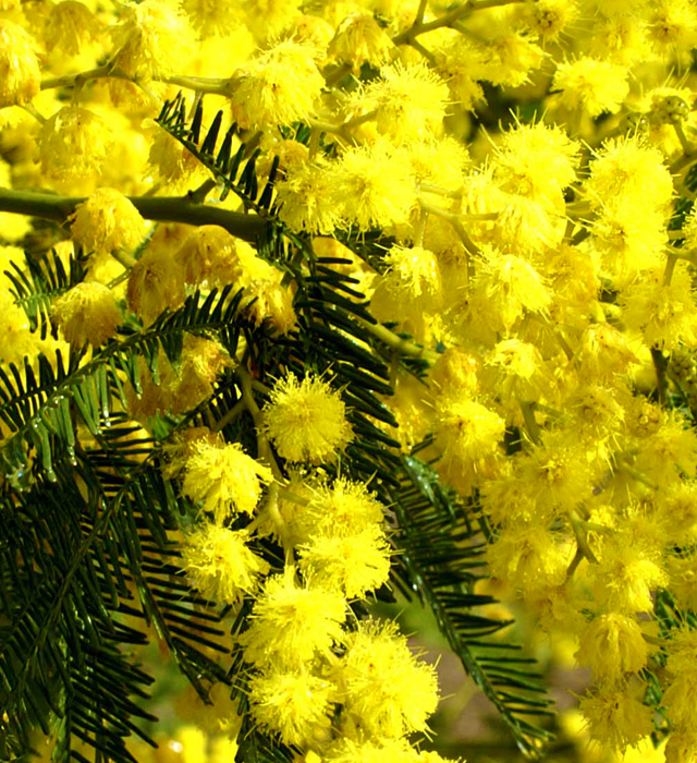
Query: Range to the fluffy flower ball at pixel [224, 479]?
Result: 0.141 m.
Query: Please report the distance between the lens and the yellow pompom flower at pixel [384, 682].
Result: About 0.136 m from the camera.
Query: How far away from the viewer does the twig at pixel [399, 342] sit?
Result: Approximately 0.165 m.
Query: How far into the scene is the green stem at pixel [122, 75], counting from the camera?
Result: 0.156 m, roughly.
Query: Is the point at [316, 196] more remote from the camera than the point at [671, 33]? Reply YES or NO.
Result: NO.
